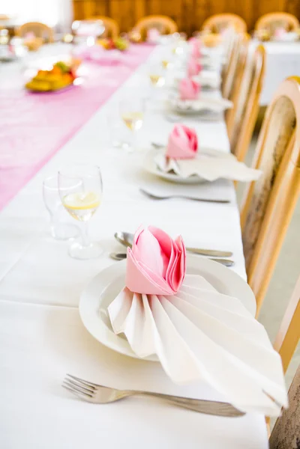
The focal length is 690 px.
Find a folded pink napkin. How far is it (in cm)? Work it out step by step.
Position in the image: (155, 263)
Opposite edges: (154, 294), (157, 227)
Span in the image = √((157 − 154)² + (294 − 227)²) = 67 px
Real span ≈ 8.5 cm
Depth = focal length × real span ÷ span in the image = 690 × 8.5 ÷ 67 = 87.5 cm
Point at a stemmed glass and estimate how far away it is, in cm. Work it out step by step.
Position in the image: (82, 203)
Opposite edges: (79, 165), (85, 258)
Span in the image = √((85 − 79)² + (258 − 165)²) = 93 px
Real span ≈ 14.3 cm
Depth = focal length × real span ÷ span in the image = 690 × 14.3 ÷ 93 = 106.1 cm
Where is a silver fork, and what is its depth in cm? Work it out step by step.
Position in the image: (116, 395)
Opposite edges: (62, 385), (244, 413)
Span in the image = √((244 − 62)² + (413 − 385)²) = 184 px
Real span ≈ 20.9 cm
Depth = focal length × real span ÷ span in the image = 690 × 20.9 ÷ 184 = 78.4 cm
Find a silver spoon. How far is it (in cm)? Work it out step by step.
Position in the image: (124, 256)
Opposite edges: (109, 254), (232, 262)
Span in the image = √((232 − 109)² + (262 − 254)²) = 123 px
Real span ≈ 18.3 cm
Depth = focal length × real span ÷ span in the image = 690 × 18.3 ÷ 123 = 102.7 cm
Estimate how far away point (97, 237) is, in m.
1.081
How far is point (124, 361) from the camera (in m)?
0.825
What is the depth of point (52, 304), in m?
0.920
